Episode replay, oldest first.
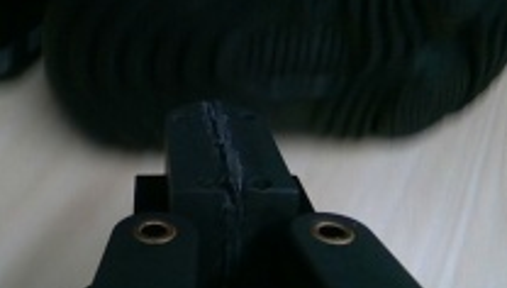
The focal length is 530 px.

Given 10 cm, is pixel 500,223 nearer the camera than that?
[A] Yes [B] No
[B] No
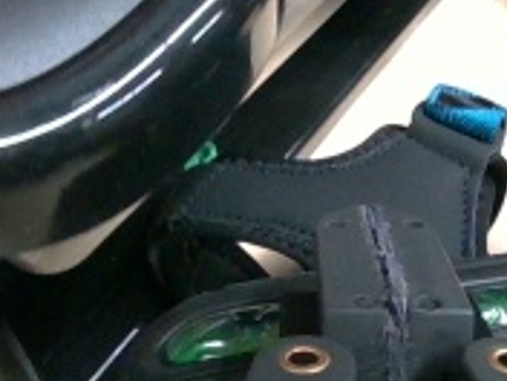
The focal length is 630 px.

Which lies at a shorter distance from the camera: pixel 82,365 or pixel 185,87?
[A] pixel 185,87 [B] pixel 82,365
[A] pixel 185,87
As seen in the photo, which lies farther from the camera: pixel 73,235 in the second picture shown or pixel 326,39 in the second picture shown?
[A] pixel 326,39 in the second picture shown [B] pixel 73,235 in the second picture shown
[A] pixel 326,39 in the second picture shown
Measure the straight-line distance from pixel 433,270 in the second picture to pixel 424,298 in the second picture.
0.8 cm
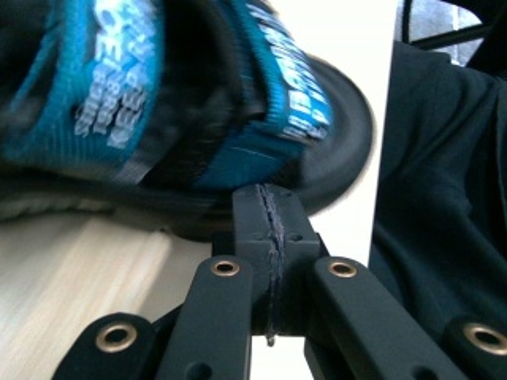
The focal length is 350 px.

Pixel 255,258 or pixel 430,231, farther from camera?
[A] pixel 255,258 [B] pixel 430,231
[B] pixel 430,231
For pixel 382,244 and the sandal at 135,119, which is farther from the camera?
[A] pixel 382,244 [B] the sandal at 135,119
[A] pixel 382,244
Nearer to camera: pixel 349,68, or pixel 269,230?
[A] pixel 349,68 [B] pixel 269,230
[B] pixel 269,230
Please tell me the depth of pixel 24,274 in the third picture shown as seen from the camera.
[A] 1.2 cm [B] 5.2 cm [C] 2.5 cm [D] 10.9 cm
[D] 10.9 cm
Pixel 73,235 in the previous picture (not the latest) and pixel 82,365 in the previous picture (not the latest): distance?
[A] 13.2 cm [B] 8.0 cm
[B] 8.0 cm
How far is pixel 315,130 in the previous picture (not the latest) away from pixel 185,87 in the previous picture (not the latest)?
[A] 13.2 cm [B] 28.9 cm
[A] 13.2 cm
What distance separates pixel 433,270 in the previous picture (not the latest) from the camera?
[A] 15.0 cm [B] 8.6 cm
[B] 8.6 cm
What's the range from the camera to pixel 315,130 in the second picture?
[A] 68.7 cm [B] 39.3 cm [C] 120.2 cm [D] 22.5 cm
[D] 22.5 cm
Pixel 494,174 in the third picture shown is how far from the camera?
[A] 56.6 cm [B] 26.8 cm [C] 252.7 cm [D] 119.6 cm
[B] 26.8 cm
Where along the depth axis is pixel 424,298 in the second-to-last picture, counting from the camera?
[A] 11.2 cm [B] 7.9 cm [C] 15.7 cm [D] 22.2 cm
[B] 7.9 cm
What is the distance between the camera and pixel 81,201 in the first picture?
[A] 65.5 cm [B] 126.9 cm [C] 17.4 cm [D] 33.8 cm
[C] 17.4 cm
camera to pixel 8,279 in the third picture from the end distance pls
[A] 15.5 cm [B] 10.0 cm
[A] 15.5 cm
